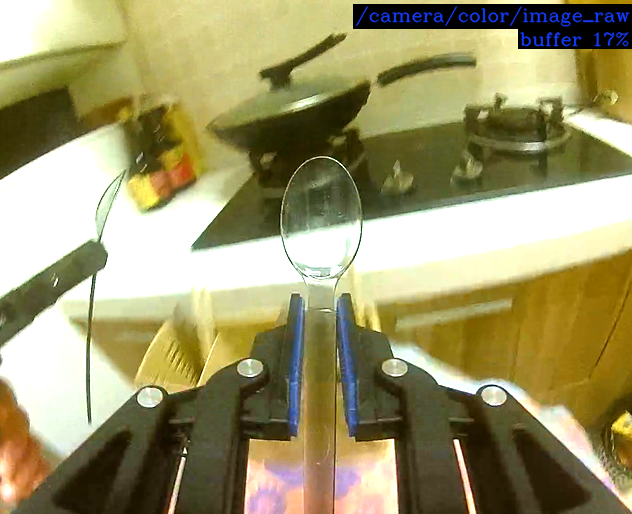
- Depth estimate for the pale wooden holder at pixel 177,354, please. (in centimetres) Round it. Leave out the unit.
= 27
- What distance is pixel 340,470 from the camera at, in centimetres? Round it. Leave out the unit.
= 25
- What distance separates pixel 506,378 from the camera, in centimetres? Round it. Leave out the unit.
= 42
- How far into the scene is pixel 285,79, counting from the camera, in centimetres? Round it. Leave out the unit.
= 52
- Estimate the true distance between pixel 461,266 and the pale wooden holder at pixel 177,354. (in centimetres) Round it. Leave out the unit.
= 29
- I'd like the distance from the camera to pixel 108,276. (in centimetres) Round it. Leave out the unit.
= 49
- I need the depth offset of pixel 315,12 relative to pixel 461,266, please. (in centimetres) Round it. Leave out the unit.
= 34
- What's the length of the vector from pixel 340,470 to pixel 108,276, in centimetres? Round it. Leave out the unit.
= 49
